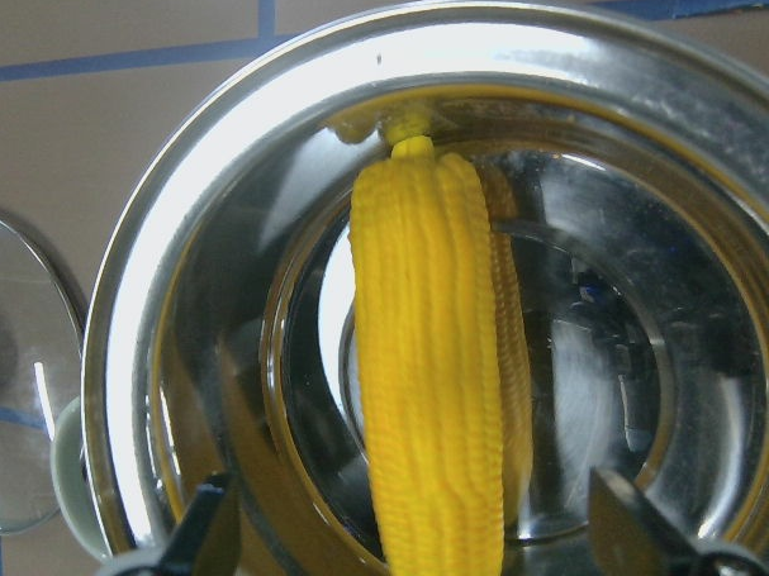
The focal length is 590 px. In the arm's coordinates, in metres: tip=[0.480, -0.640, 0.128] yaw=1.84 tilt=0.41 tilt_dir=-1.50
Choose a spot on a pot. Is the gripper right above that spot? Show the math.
Pot: pixel (623, 132)
Going straight down, the gripper lands at: (439, 453)
Offset right in the picture ≈ 0.054 m
Offset up in the picture ≈ 0.092 m
Picture right, in the arm's axes = (cos(yaw), sin(yaw)) = (cos(1.84), sin(1.84)) = (-0.266, 0.964)
Picture up, in the arm's axes = (-sin(yaw), cos(yaw)) = (-0.964, -0.266)
Move = offset right × picture right + offset up × picture up = 0.054 × (-0.266, 0.964) + 0.092 × (-0.964, -0.266) = (-0.103, 0.028) m
Goal = tip + move = (0.480, -0.640) + (-0.103, 0.028) = (0.377, -0.612) m
Distance to move = √((-0.103)² + 0.028²) = 0.107 m
Lined up (within 0.02 m)? 0.107 ≥ 0.02, so no
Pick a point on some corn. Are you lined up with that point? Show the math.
Corn: pixel (430, 258)
Going straight down, the gripper lands at: (439, 453)
Offset right in the picture ≈ -0.001 m
Offset up in the picture ≈ 0.061 m
Picture right, in the arm's axes = (cos(yaw), sin(yaw)) = (cos(1.84), sin(1.84)) = (-0.266, 0.964)
Picture up, in the arm's axes = (-sin(yaw), cos(yaw)) = (-0.964, -0.266)
Move = offset right × picture right + offset up × picture up = -0.001 × (-0.266, 0.964) + 0.061 × (-0.964, -0.266) = (-0.059, -0.017) m
Goal = tip + move = (0.480, -0.640) + (-0.059, -0.017) = (0.421, -0.657) m
Distance to move = √((-0.059)² + (-0.017)²) = 0.061 m
Lined up (within 0.02 m)? 0.061 ≥ 0.02, so no
